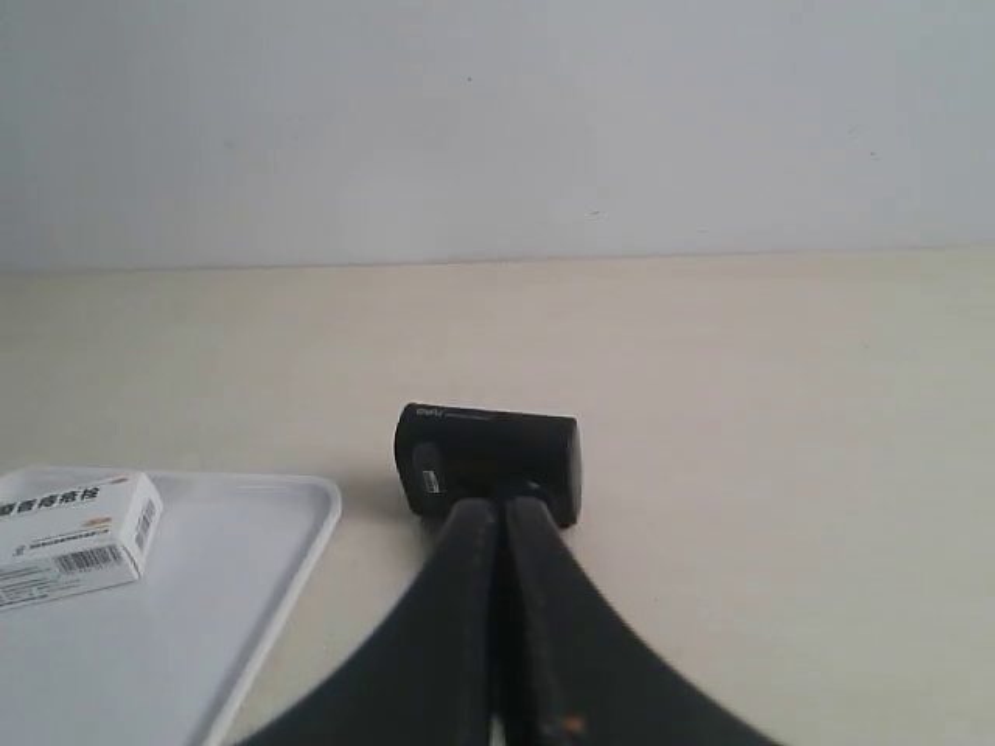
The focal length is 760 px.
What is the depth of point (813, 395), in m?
0.477
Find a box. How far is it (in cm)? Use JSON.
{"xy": [78, 540], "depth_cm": 41.8}
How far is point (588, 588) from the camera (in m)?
0.089
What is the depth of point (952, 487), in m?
0.398
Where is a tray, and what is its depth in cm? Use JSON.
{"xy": [150, 661], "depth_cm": 38.3}
